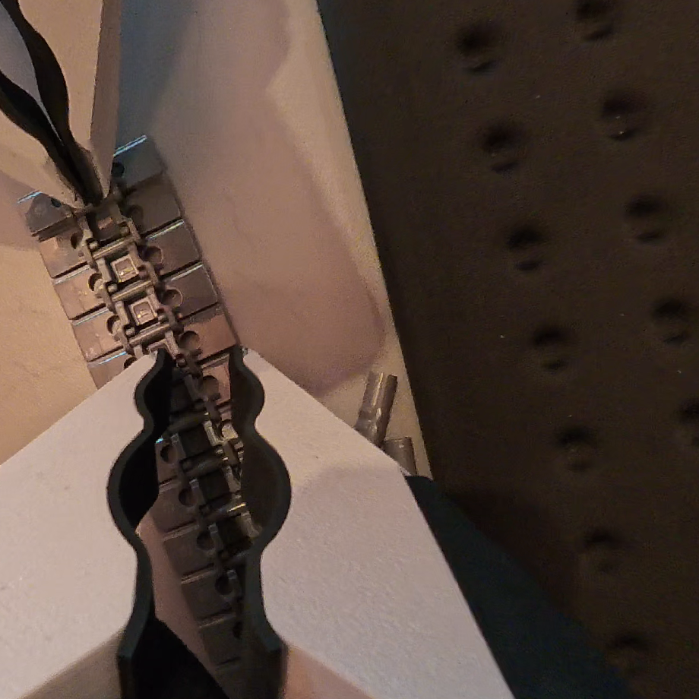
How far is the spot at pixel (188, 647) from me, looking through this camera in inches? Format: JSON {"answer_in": 5.7}
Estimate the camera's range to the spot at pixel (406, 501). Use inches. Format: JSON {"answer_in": 3.6}
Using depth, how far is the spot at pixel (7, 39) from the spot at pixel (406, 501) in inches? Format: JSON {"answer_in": 6.3}
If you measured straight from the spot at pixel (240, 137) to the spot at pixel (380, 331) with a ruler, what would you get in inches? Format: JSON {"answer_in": 2.4}
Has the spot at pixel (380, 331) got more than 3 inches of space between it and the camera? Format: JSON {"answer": true}
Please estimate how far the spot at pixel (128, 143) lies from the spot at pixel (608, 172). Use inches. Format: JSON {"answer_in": 4.4}
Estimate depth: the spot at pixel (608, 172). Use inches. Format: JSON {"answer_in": 5.8}
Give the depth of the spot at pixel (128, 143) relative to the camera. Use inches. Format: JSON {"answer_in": 6.3}
